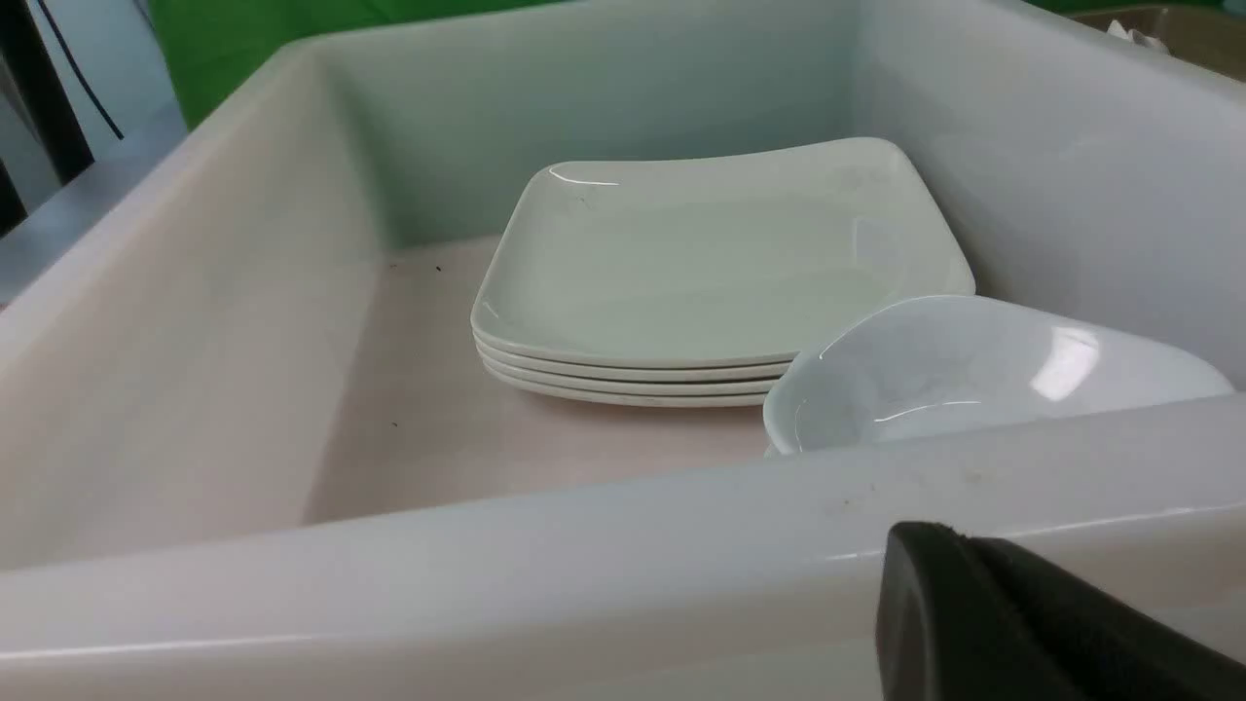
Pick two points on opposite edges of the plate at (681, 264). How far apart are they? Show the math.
Actual size ≈ 24.2 cm
Edges: (485, 278), (953, 239)
Size in pixels = sqrt((953 - 485)^2 + (278 - 239)^2) = 470 px
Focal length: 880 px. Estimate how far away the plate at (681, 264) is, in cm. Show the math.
Distance from the camera = focal length * actual size / size in pixels = 880 * 24.2 / 470 = 45.3 cm
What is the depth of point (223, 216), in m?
0.38
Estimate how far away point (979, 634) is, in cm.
8.9
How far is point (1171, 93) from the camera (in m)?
0.31
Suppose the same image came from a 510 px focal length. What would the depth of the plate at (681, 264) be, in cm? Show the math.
Distance from the camera = focal length * actual size / size in pixels = 510 * 24.2 / 470 = 26.3 cm
